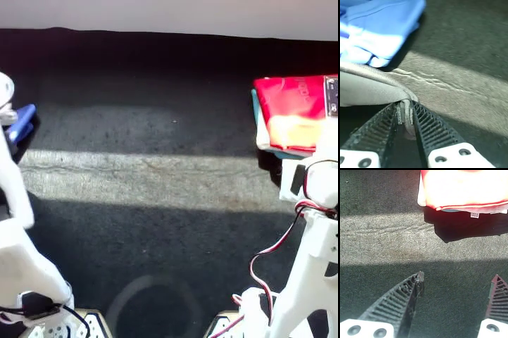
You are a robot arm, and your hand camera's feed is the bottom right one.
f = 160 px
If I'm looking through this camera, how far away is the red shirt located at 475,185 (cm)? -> Approx. 22.0 centimeters.
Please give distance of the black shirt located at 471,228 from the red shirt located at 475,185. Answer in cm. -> Approx. 9.6 centimeters.
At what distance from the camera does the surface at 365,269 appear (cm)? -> Approx. 29.4 centimeters.
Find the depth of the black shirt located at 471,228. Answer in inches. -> Approx. 11.9 inches.
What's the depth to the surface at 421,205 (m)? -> Approx. 0.264 meters.
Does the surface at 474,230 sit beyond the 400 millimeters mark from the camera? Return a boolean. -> False
